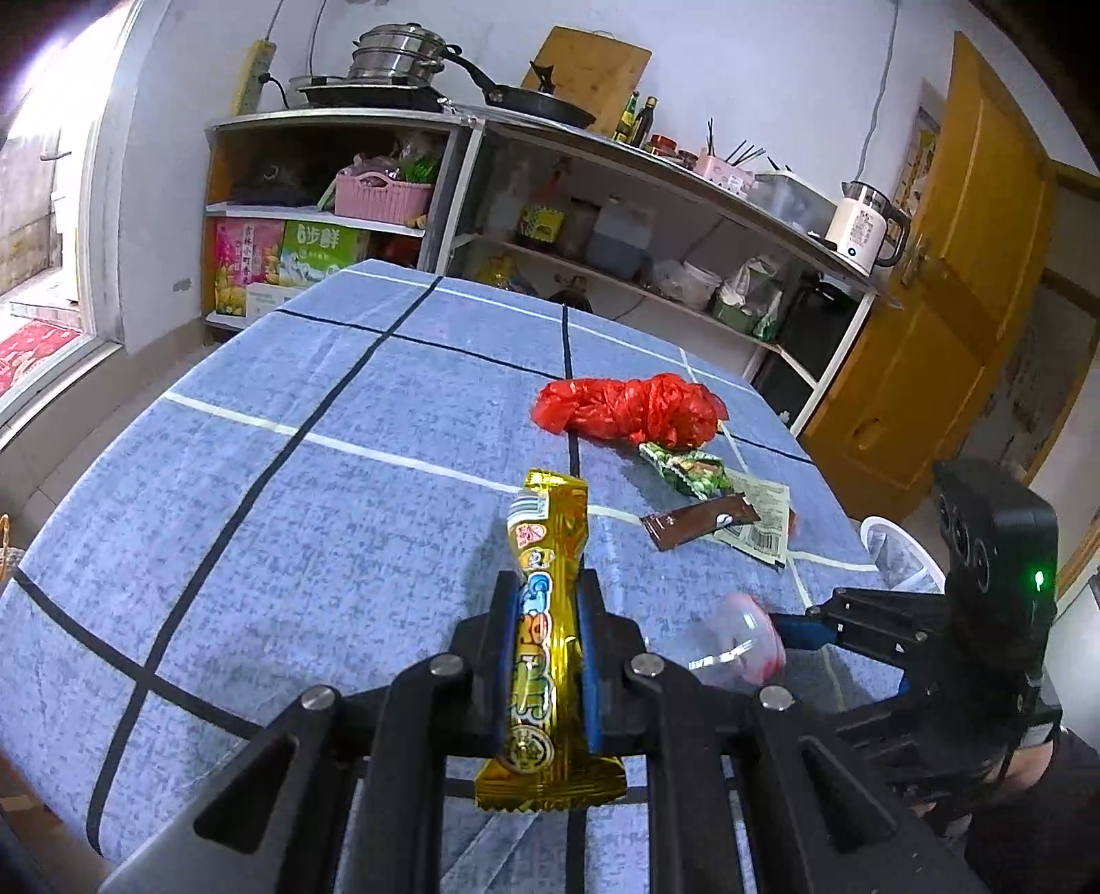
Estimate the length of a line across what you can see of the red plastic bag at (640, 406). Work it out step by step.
Actual span ≈ 13.3 cm
Edges: (539, 393), (726, 418)
Span in pixels = √((726 - 539)² + (418 - 393)²) = 189 px
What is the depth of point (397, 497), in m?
0.199
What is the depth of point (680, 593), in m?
0.210
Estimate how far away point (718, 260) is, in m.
1.153
